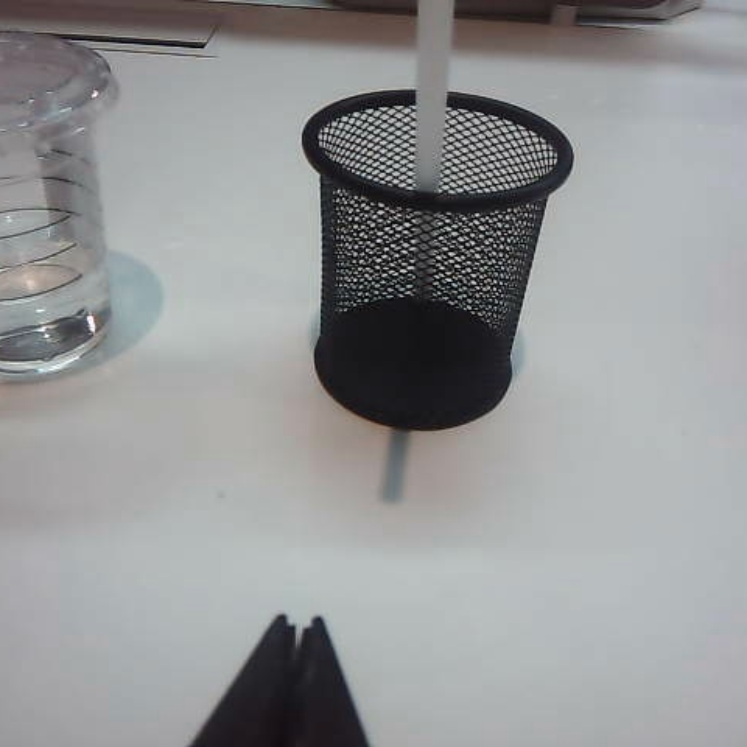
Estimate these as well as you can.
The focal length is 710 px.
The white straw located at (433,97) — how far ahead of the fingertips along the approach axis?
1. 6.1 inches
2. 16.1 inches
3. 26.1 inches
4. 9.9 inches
1
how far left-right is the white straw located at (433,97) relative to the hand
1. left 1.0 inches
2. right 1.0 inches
2
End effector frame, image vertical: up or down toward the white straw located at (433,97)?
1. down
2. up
2
